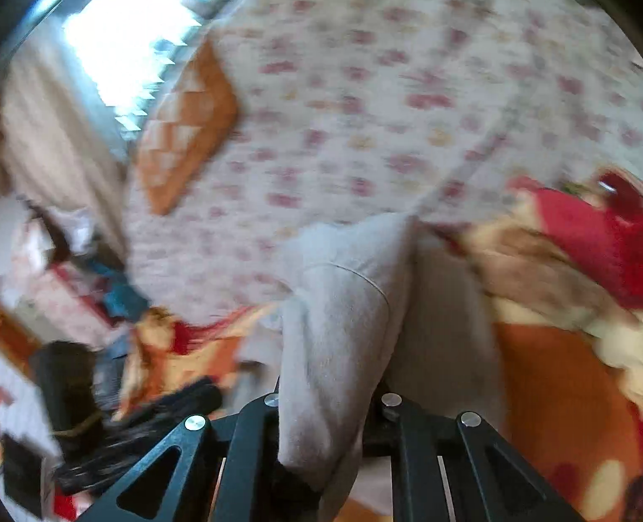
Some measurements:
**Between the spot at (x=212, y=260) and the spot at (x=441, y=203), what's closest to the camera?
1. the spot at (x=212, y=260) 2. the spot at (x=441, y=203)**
2. the spot at (x=441, y=203)

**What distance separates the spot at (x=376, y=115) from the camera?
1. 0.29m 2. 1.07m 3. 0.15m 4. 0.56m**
1. 0.29m

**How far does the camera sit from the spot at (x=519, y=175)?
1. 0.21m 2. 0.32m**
1. 0.21m

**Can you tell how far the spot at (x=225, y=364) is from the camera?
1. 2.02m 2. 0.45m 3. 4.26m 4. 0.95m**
2. 0.45m

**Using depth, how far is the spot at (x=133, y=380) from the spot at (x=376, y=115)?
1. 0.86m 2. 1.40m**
1. 0.86m

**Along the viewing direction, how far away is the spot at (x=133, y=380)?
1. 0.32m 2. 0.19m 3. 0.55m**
3. 0.55m

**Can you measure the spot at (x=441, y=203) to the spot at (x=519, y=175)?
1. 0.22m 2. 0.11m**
2. 0.11m

